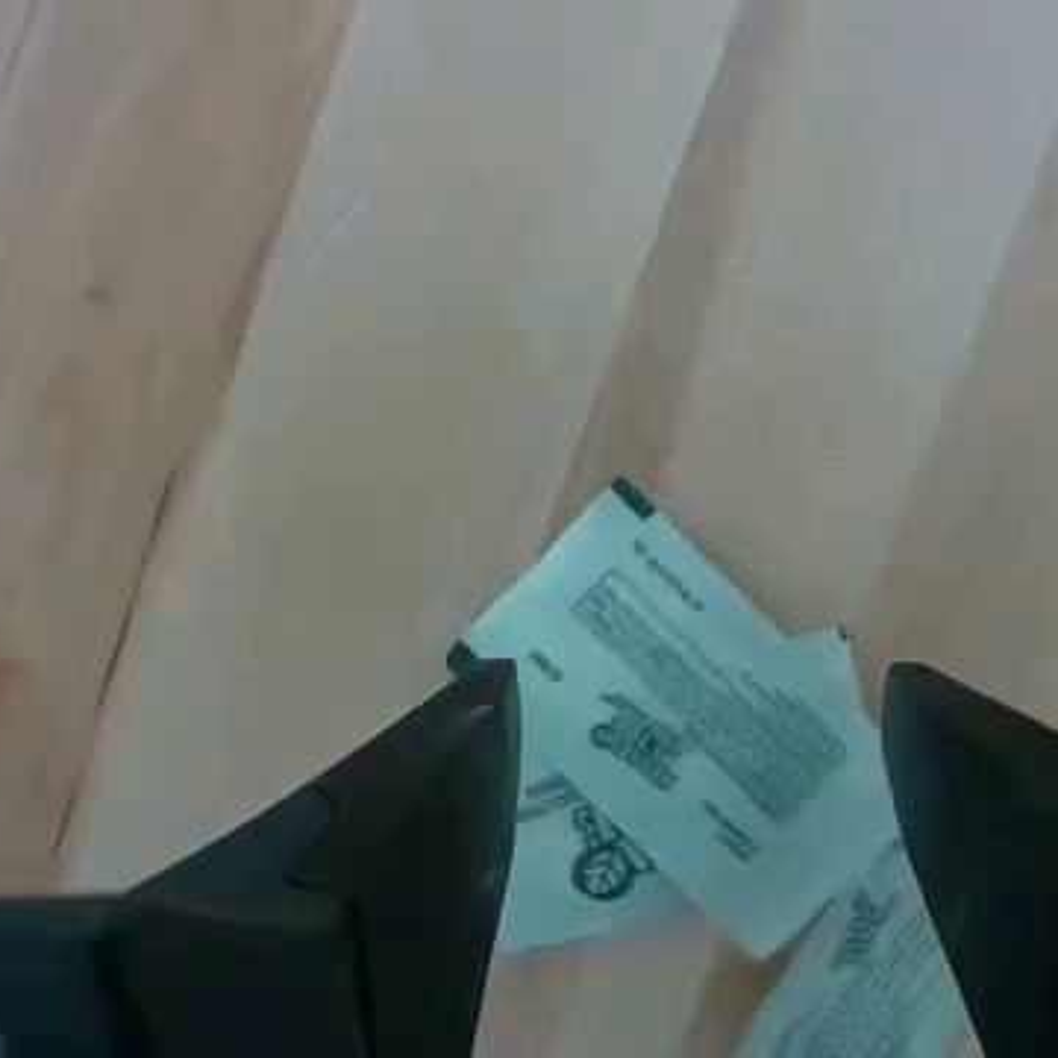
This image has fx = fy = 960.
At its longest, the stray packet at (706, 733) measures roughly 6.5 centimetres.
The span of the stray packet at (706, 733) from edge to edge is 3.5 centimetres.
Measured from the camera, the stray packet at (706, 733) is 13.2 centimetres away.
